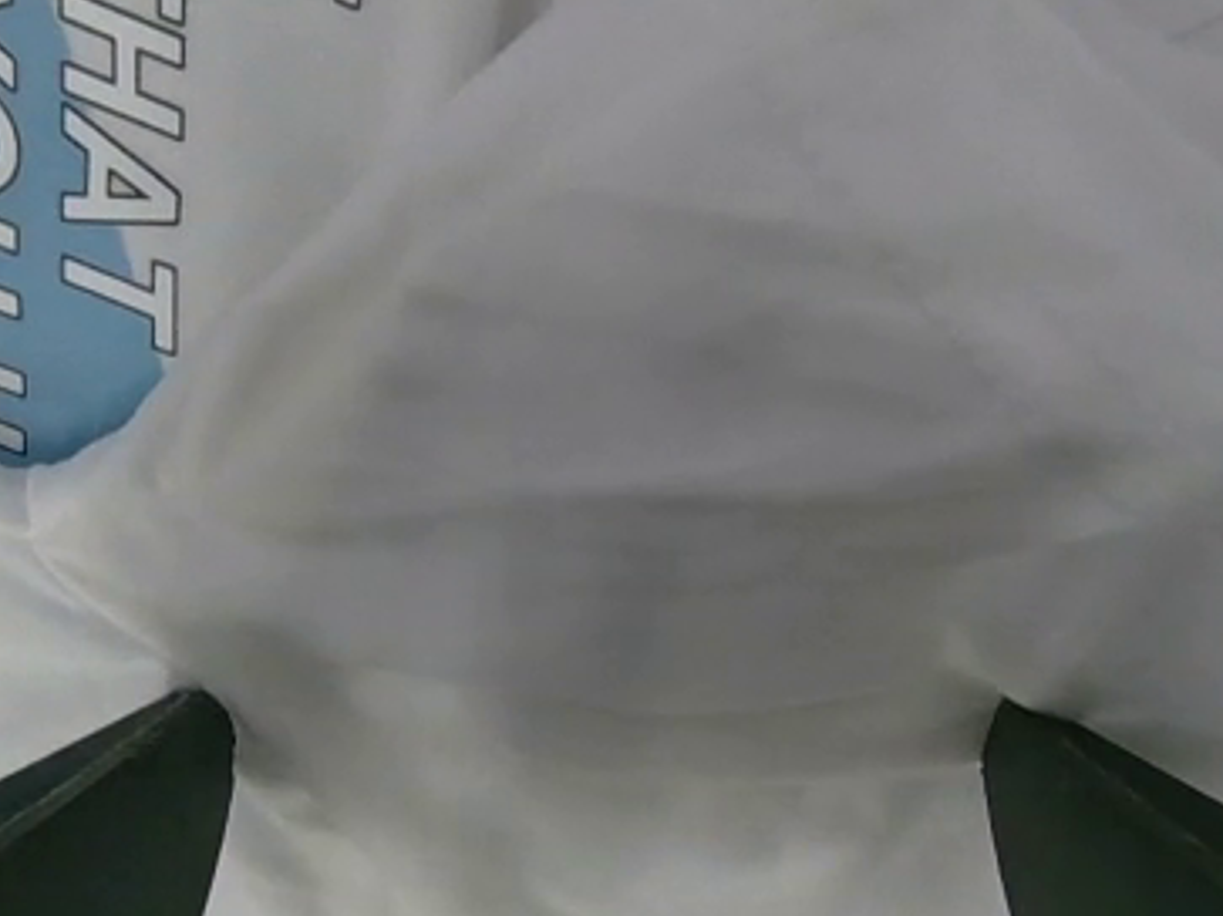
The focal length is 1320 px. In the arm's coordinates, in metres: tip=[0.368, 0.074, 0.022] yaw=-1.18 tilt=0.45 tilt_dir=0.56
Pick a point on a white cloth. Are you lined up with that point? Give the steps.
White cloth: pixel (864, 338)
Spot straight below the gripper: (600, 730)
Offset right in the picture ≈ 0.025 m
Offset up in the picture ≈ 0.047 m
Picture right, in the arm's axes = (cos(yaw), sin(yaw)) = (cos(-1.18), sin(-1.18)) = (0.381, -0.925)
Picture up, in the arm's axes = (-sin(yaw), cos(yaw)) = (0.925, 0.381)
Move = offset right × picture right + offset up × picture up = 0.025 × (0.381, -0.925) + 0.047 × (0.925, 0.381) = (0.053, -0.005) m
Goal = tip + move = (0.368, 0.074) + (0.053, -0.005) = (0.421, 0.069) m
Length of the move = √(0.053² + (-0.005)²) = 0.053 m
Lined up (within 0.02 m)? 0.053 ≥ 0.02, so no
